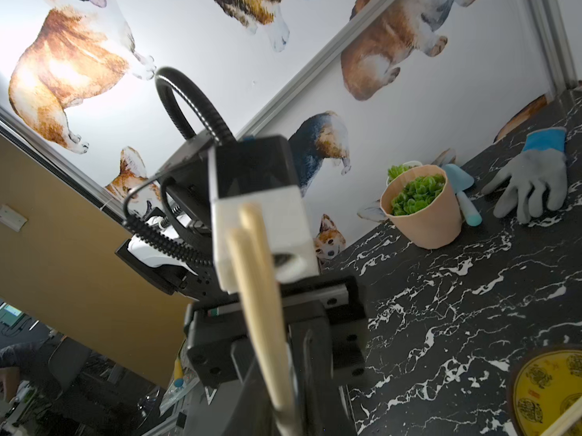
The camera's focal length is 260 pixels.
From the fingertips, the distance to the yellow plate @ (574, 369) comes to 43 cm.
